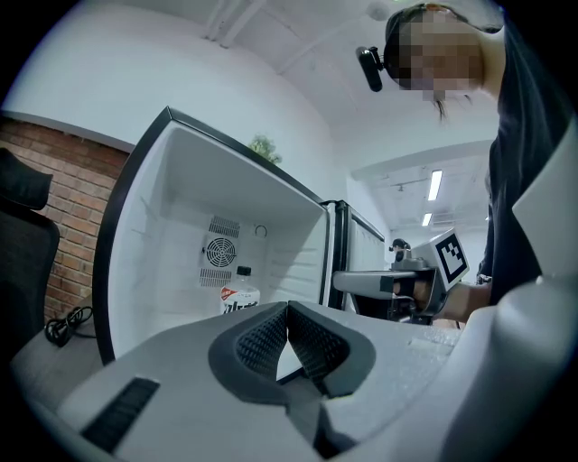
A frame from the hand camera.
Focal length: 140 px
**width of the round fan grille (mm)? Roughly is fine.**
84 millimetres

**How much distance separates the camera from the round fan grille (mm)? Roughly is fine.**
351 millimetres

